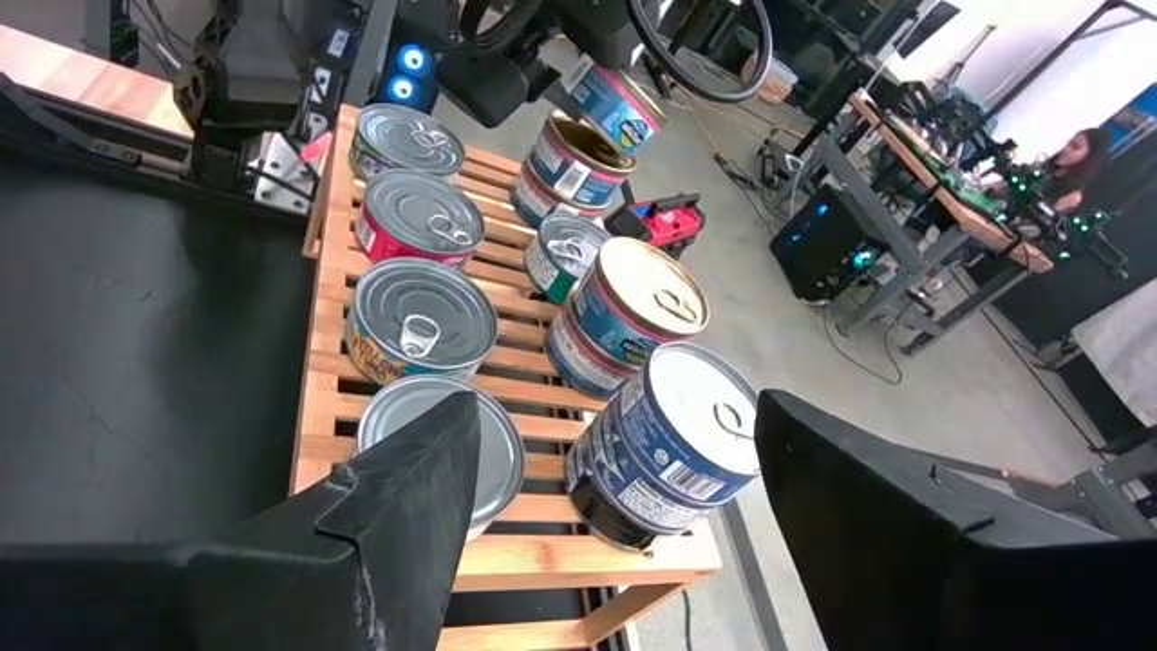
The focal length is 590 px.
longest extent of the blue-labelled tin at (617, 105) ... 6.9 cm
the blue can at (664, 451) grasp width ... 7.9 cm
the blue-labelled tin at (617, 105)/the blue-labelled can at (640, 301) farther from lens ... The blue-labelled tin
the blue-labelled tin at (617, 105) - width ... 4.2 cm
